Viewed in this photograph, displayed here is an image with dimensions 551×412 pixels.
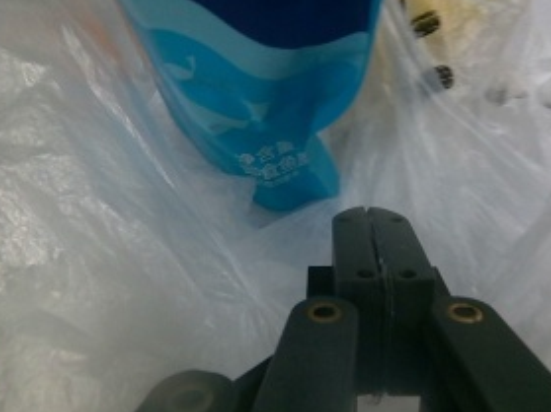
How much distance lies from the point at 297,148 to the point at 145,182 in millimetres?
79

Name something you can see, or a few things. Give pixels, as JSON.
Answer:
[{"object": "film", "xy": [60, 225]}]

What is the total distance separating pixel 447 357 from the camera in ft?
0.199

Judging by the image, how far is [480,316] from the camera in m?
0.066

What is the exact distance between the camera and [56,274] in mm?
143

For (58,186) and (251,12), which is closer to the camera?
(251,12)

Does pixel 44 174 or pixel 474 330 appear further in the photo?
pixel 44 174

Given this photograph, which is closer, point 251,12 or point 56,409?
point 251,12

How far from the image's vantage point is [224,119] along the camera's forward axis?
0.305 ft

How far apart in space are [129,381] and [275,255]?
2.16 inches

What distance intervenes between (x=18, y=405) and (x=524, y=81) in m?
0.194

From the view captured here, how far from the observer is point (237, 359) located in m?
0.122

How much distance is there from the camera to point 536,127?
148mm

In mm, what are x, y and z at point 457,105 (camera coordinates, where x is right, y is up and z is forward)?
(68, 38, 154)

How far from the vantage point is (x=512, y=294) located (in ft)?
0.379

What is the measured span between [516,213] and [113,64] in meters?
0.170

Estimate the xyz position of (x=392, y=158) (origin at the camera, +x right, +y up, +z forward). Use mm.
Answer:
(42, 17, 150)

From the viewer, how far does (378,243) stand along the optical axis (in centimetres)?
8.9
